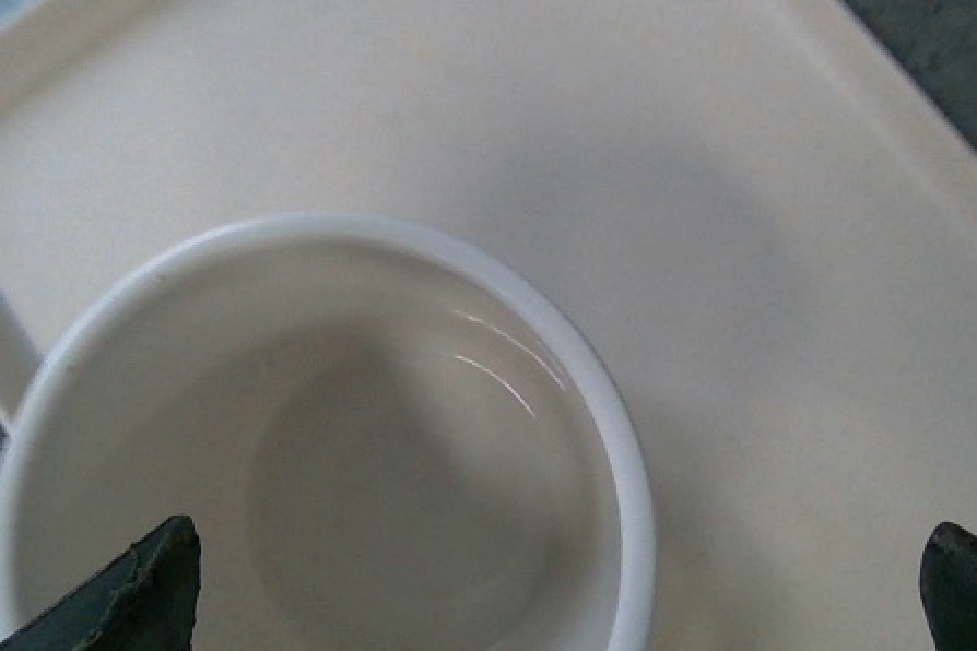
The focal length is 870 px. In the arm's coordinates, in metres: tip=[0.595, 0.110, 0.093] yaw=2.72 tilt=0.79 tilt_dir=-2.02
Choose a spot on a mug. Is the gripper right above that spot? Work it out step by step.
Mug: pixel (394, 444)
Where the gripper would land: (506, 565)
Error right in the image ≈ -0.027 m
Error up in the image ≈ 0.029 m
Image right, in the arm's axes = (cos(yaw), sin(yaw)) = (cos(2.72), sin(2.72)) = (-0.912, 0.409)
Image up, in the arm's axes = (-sin(yaw), cos(yaw)) = (-0.409, -0.912)
Move = error right × image right + error up × image up = -0.027 × (-0.912, 0.409) + 0.029 × (-0.409, -0.912) = (0.013, -0.037) m
Target = tip + move = (0.595, 0.110) + (0.013, -0.037) = (0.608, 0.073) m
Distance to move = √(0.013² + (-0.037)²) = 0.039 m
Lined up (within 0.02 m)? 0.039 ≥ 0.02, so no
